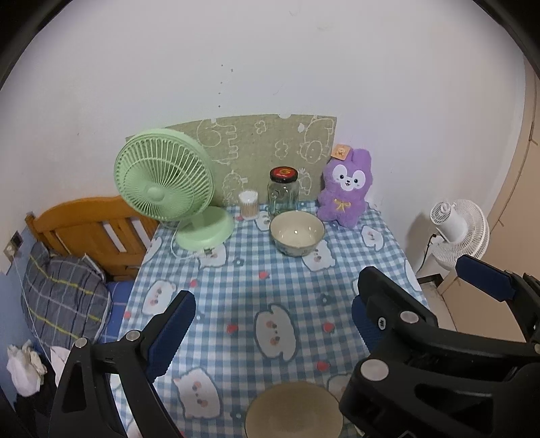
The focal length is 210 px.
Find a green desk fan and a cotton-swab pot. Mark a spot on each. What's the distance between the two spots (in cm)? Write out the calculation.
Green desk fan: at (169, 189), depth ≈ 33.4 cm
Cotton-swab pot: at (249, 205), depth ≈ 55.7 cm
Gap across the image ≈ 12.3 cm
Depth gap = 55.7 - 33.4 = 22.3 cm
Straight-line distance = √(gap across the image² + depth gap²) = √(12.3² + 22.3²) = 25.5 cm
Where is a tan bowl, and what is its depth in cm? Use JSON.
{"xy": [293, 409], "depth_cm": 20.4}
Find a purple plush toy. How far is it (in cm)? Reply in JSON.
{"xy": [344, 189], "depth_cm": 51.3}
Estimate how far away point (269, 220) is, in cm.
59.3
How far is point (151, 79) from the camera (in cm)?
34.3
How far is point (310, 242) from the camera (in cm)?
49.7
